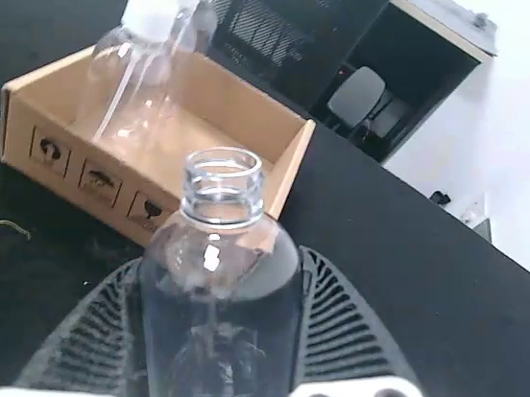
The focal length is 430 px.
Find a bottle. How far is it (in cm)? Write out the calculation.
Pixel: (129, 74)
Edges: (94, 49), (170, 70)
Size in pixels = √((170 − 94)² + (70 − 49)²) = 79 px
Actual size ≈ 3.9 cm
Distance = focal length × actual size ÷ size in pixels = 430 × 3.9 ÷ 79 = 21.2 cm
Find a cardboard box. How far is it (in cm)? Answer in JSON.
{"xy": [133, 194], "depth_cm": 23.3}
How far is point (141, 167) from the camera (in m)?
0.30
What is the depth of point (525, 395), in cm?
31.2
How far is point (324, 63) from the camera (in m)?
0.65
